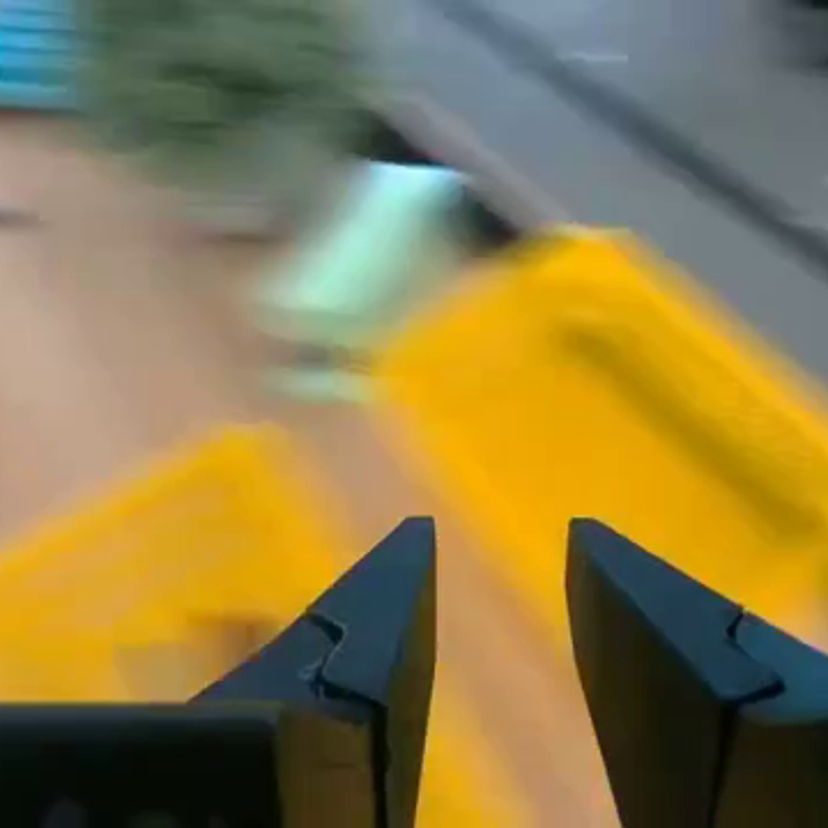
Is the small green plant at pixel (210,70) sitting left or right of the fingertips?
left
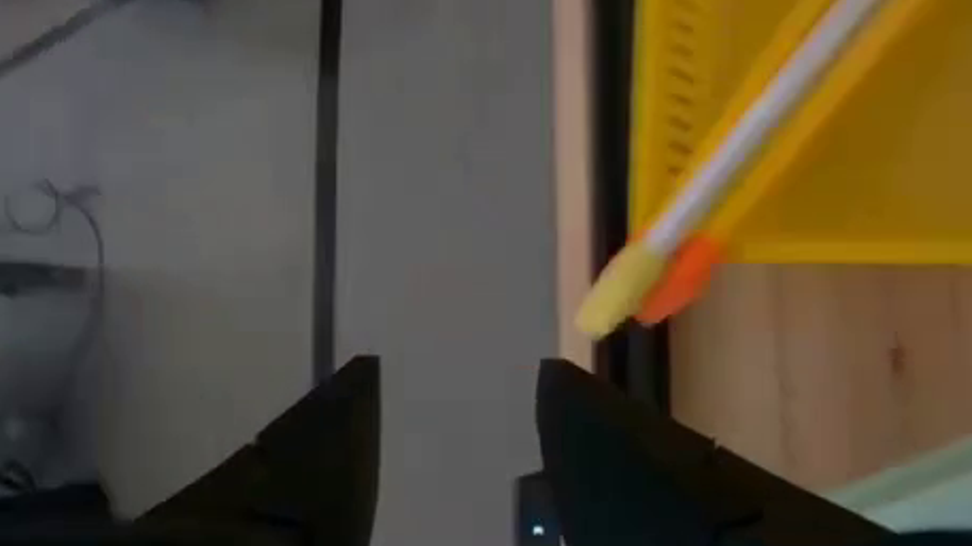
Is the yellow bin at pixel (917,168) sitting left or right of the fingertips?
right
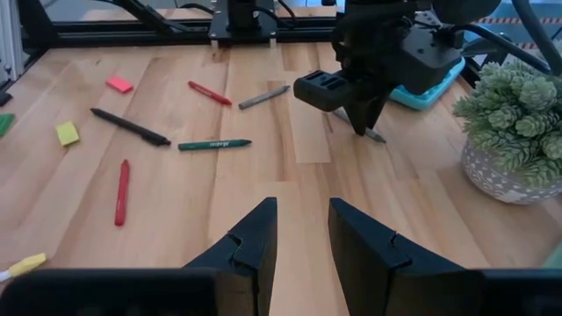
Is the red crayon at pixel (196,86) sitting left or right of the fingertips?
left
